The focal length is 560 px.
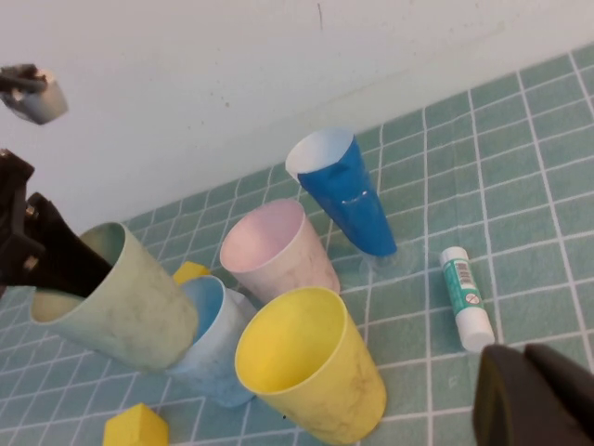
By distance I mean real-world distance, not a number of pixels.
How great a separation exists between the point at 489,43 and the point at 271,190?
11.34 inches

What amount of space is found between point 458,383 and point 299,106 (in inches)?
15.48

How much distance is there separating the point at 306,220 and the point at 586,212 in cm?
21.2

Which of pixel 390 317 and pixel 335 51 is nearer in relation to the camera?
pixel 390 317

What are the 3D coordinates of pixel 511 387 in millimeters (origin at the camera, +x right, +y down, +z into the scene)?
(37, 26, 93)

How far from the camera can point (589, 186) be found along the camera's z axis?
1.457 feet

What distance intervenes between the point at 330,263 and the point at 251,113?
0.242 metres

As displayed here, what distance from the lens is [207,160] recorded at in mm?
735

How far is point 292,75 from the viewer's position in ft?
2.088

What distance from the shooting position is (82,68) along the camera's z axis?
65.6cm

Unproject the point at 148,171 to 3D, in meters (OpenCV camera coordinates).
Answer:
(-0.192, -0.081, 0.760)

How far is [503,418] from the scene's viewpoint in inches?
3.57

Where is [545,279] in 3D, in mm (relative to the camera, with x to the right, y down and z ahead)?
(182, 34, 404)

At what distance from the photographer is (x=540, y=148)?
502 millimetres

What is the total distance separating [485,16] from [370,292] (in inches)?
12.20

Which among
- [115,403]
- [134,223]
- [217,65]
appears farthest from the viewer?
[134,223]

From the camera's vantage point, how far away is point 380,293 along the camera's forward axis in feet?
1.550

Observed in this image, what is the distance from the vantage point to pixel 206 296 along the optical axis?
0.462 m

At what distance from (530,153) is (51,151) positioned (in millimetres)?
589

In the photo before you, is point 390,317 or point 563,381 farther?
point 390,317

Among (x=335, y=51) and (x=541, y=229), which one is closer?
(x=541, y=229)

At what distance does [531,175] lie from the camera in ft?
1.592

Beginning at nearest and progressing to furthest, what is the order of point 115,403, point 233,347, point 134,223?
point 233,347, point 115,403, point 134,223
